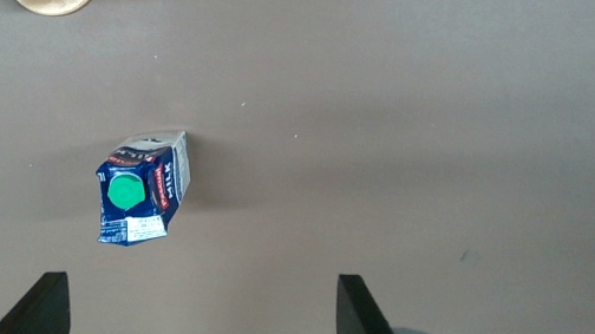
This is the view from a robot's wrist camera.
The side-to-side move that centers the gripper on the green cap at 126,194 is 8.8 cm to the left.
